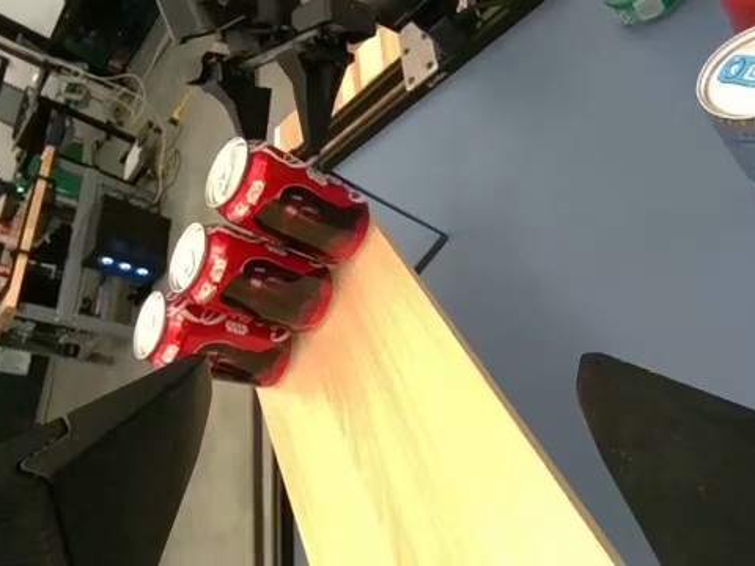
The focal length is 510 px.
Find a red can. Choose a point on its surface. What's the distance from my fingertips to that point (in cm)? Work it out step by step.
Where the fingertips would meet: at (395, 378), depth ≈ 11.0 cm
Red can: at (271, 194), depth ≈ 35.9 cm
Ahead = object depth - fingertip depth = 35.9 - 11.0 = 24.9 cm
Right of the fingertips ≈ -6.4 cm
Down from the fingertips ≈ -8.6 cm
Straight-line distance = sqrt(ahead^2 + right^2 + down^2) = sqrt(24.9^2 + (-6.4)^2 + (-8.6)^2) = 27.1 cm
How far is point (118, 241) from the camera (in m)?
3.02
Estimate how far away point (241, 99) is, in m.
0.44
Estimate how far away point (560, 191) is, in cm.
48.2
